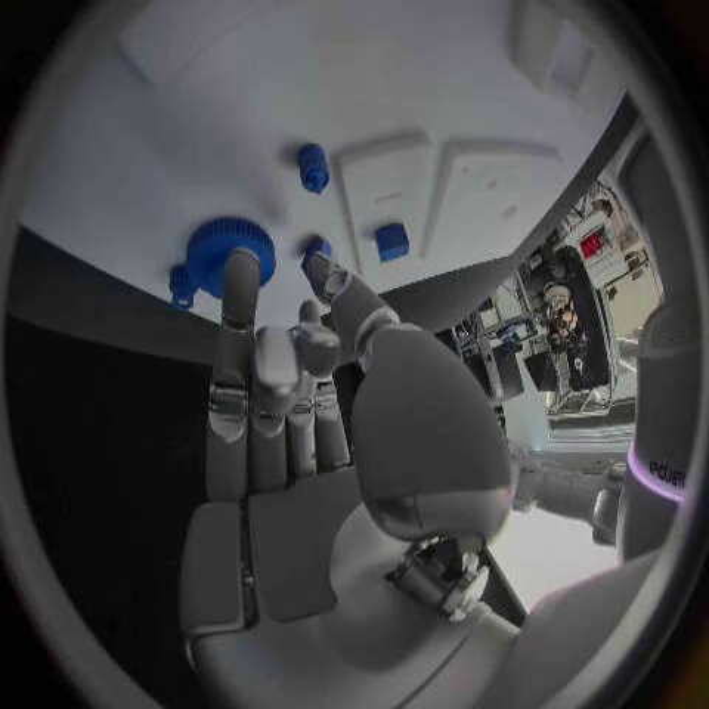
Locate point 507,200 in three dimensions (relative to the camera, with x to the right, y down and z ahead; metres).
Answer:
(0.133, -0.103, 0.116)

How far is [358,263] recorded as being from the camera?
172mm

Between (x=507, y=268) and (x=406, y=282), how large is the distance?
0.658 ft

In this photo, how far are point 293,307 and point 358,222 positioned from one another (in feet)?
0.411

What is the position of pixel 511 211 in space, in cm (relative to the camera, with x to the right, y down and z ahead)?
(15.1, -10.6, 13.0)

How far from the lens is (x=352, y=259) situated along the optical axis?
16.8 cm

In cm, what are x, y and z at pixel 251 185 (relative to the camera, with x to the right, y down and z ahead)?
(-5.2, -7.3, 8.5)

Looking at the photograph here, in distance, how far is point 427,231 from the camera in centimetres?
15.0

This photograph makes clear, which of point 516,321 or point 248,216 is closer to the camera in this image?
point 248,216

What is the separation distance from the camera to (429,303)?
0.343 m

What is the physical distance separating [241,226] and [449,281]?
275 mm

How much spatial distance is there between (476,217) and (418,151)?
0.093 metres

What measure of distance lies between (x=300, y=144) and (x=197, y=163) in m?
0.052

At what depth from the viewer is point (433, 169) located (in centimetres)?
9.8

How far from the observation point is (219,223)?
9.3cm

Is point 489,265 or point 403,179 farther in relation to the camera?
point 489,265

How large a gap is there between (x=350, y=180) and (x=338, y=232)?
0.044 meters

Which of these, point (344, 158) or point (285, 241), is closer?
point (344, 158)

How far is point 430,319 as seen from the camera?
1.463 feet

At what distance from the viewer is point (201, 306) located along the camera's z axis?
0.162 meters

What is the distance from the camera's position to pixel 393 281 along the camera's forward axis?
22.8 centimetres

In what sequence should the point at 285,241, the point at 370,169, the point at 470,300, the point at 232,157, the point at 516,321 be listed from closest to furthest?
1. the point at 232,157
2. the point at 370,169
3. the point at 285,241
4. the point at 470,300
5. the point at 516,321

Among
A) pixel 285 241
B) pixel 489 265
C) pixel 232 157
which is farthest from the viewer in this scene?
pixel 489 265
